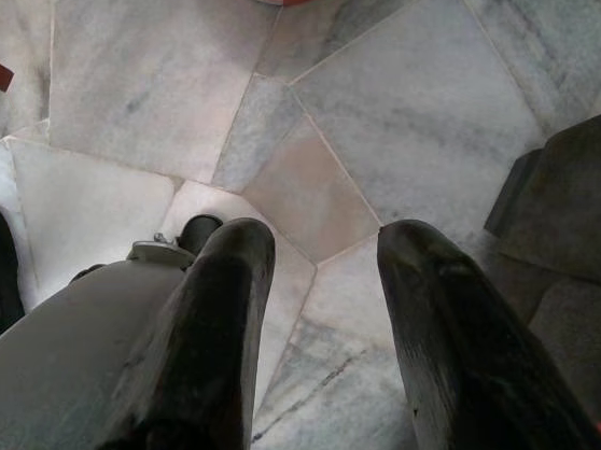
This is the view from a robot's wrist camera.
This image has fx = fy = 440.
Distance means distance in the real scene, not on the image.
The vector from the point at [541, 69] to the point at [365, 109] has a length of 11.3 inches.
Looking through the camera, the point at [480, 16] is about 25.4 inches away.
Measured in 3D, the distance from the point at [480, 16] to the point at [347, 78] is 9.0 inches.
The range from the camera to the point at [347, 78] is 25.0 inches.
